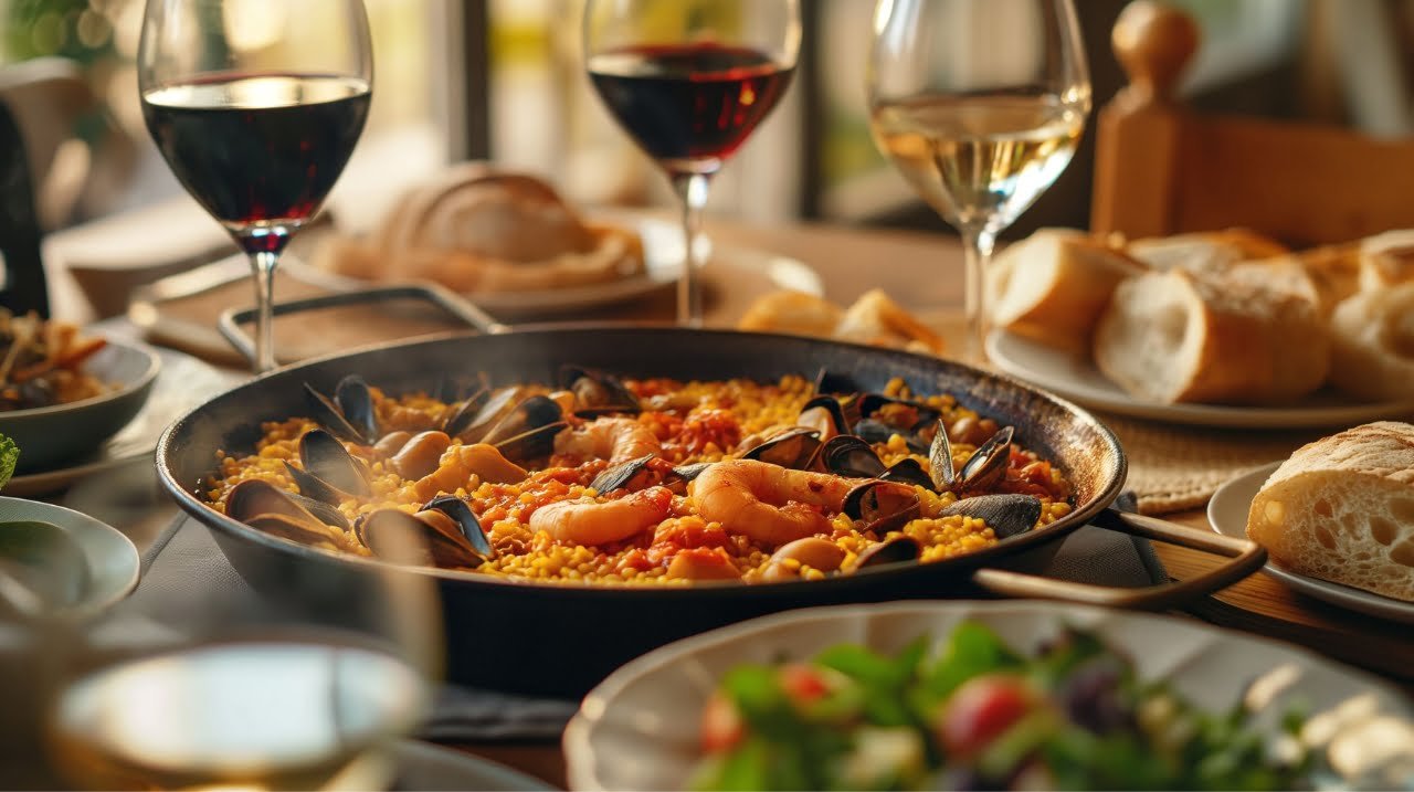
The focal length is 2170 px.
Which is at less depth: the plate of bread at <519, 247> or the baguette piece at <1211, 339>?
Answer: the baguette piece
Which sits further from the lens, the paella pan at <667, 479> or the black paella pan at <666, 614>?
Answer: the paella pan
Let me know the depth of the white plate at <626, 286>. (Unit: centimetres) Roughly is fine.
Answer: ~110 centimetres
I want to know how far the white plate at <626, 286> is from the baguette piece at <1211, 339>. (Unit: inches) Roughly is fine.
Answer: ~13 inches
